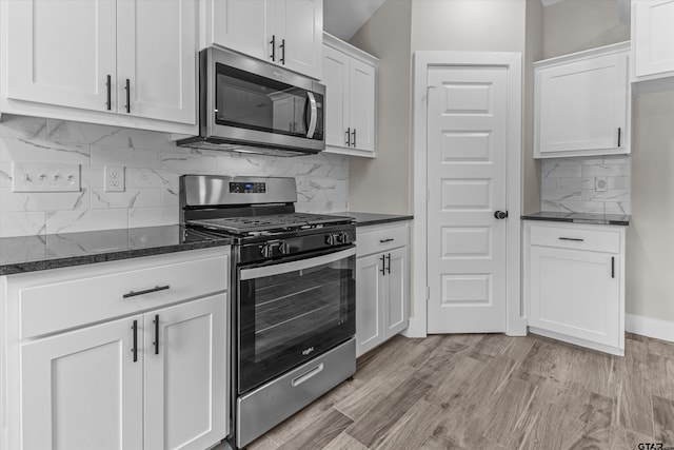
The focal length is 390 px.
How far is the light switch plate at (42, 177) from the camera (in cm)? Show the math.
Edges: (11, 177), (80, 177)
Real span ≈ 30.2 cm
Span in the image = 80 − 11 = 69 px
Depth = focal length × real span ÷ span in the image = 390 × 30.2 ÷ 69 = 170.7 cm
